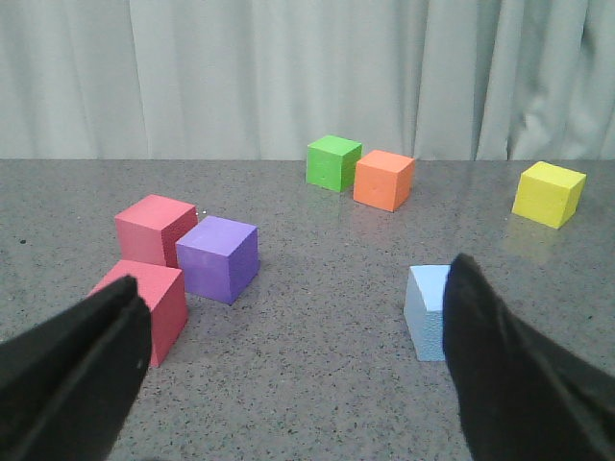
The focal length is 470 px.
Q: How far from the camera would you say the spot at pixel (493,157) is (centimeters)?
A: 81.6 centimetres
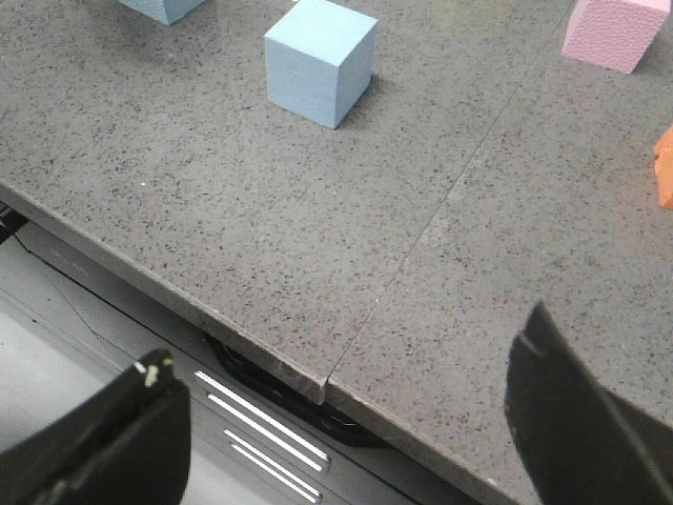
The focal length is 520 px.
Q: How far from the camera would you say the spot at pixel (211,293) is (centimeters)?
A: 31.0 centimetres
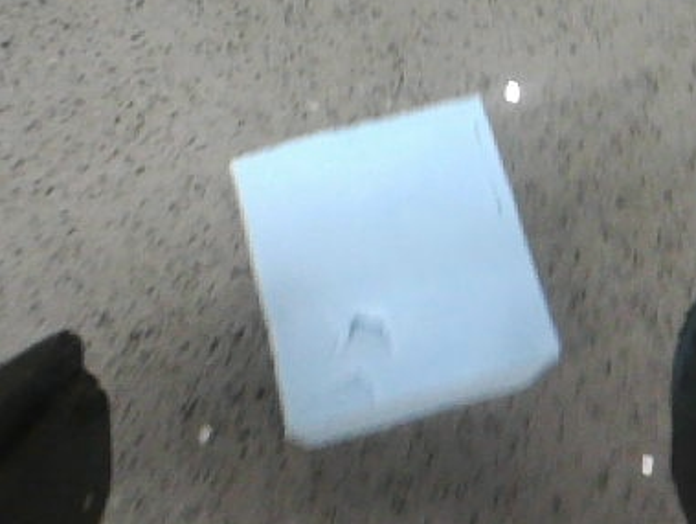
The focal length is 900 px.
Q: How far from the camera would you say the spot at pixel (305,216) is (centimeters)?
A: 20.0 centimetres
